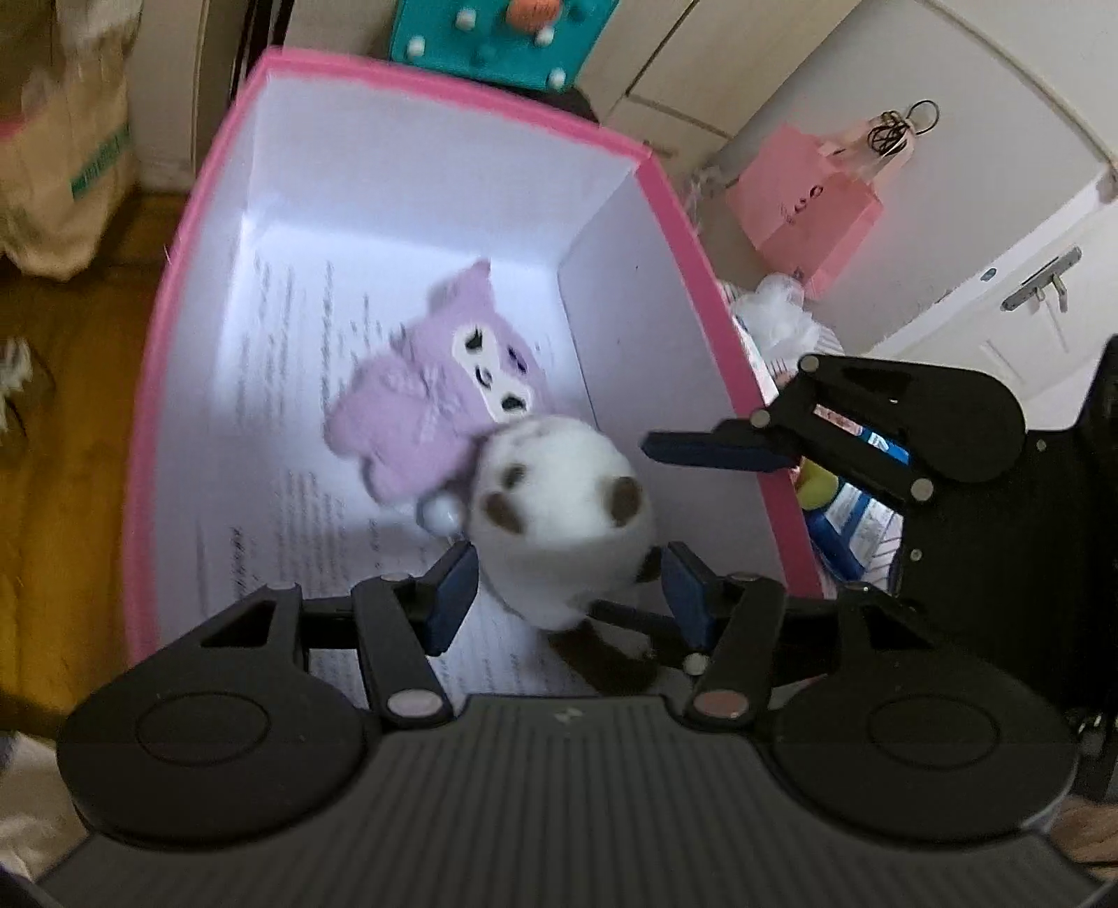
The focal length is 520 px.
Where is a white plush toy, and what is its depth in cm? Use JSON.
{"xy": [560, 512], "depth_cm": 18.5}
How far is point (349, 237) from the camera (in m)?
0.260
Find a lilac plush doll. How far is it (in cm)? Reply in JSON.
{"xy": [413, 411], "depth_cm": 20.4}
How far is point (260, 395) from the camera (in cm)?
20.2
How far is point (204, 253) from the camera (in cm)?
12.9
